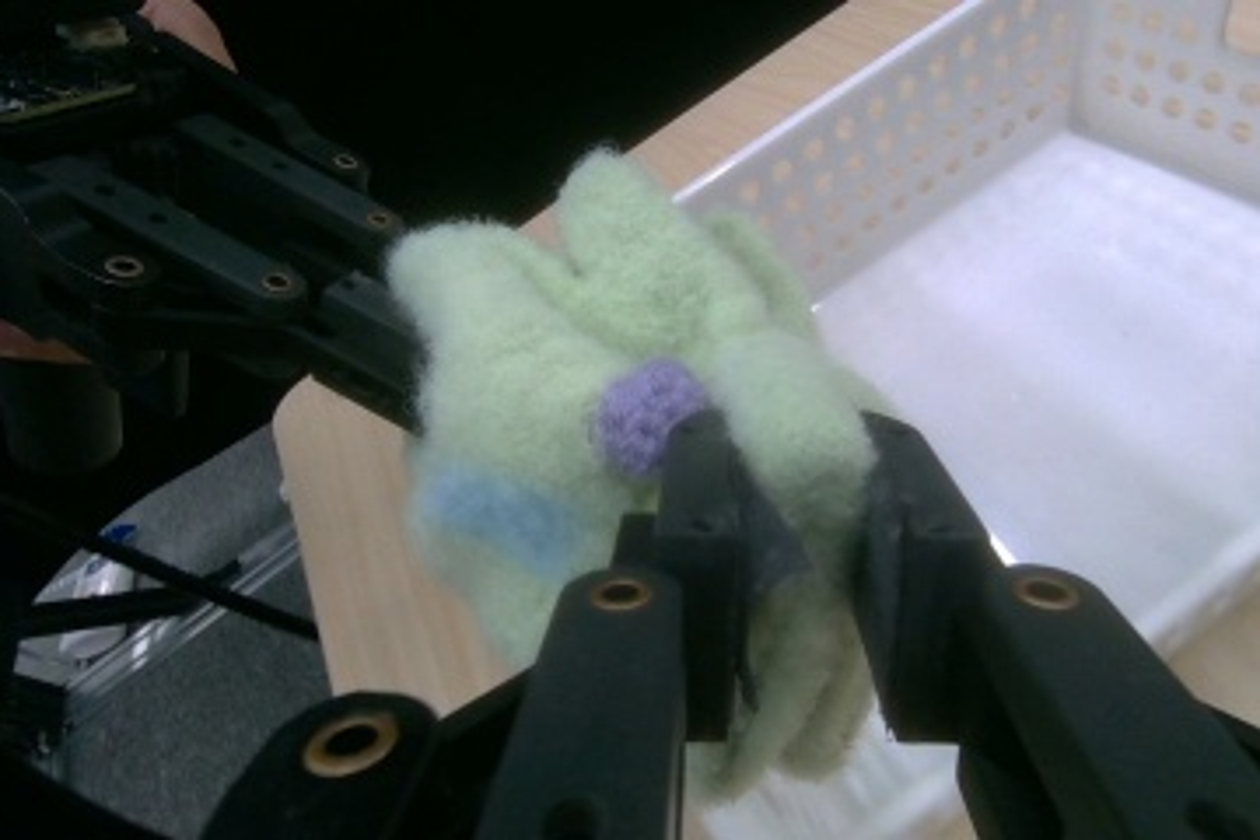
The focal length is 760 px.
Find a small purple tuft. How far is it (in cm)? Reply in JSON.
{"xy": [652, 397], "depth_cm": 9.0}
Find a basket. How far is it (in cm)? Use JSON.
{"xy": [1111, 218], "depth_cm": 30.6}
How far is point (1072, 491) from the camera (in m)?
0.250
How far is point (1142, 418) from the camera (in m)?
0.255
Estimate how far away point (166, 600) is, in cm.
127.3
